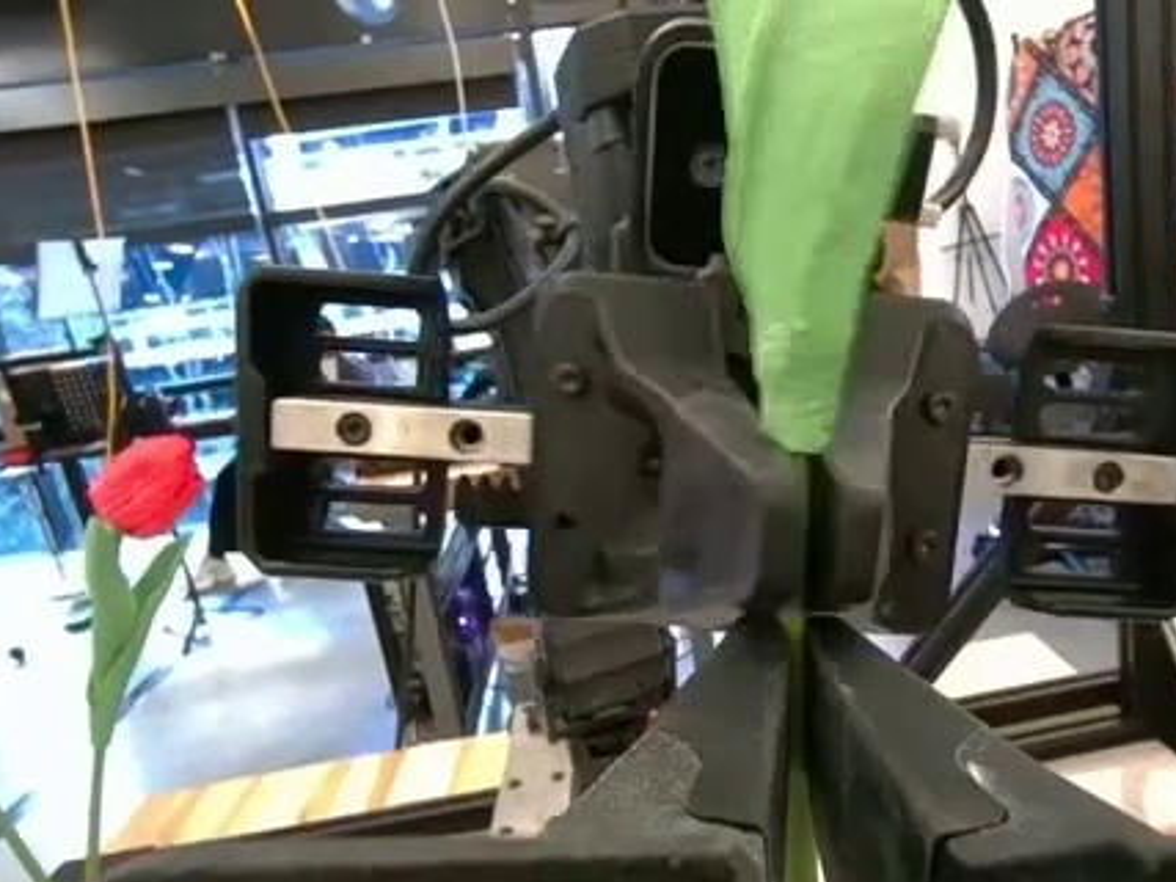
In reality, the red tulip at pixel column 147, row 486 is 44 millimetres wide.
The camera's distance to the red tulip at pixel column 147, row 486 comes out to 363 millimetres.
